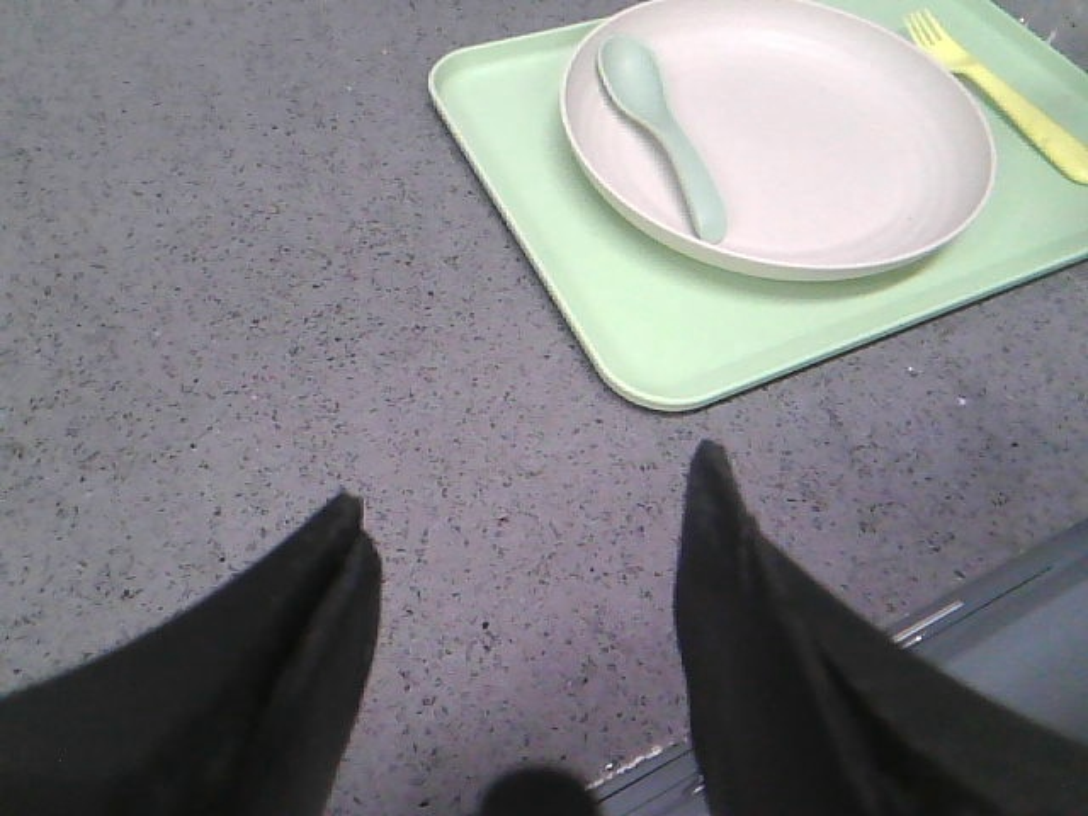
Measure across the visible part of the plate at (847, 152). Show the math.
Actual size ≈ 21.9 cm
Edge pixels: (570, 140), (991, 140)
Size in pixels = 991 - 570 = 421 px
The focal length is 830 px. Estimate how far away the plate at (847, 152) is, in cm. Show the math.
Distance = focal length × actual size / size in pixels = 830 × 21.9 / 421 = 43.2 cm
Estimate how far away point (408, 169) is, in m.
0.438
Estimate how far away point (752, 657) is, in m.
0.092
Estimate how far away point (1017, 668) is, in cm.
30.0
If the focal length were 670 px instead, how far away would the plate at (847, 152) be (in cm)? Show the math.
Distance = focal length × actual size / size in pixels = 670 × 21.9 / 421 = 34.9 cm
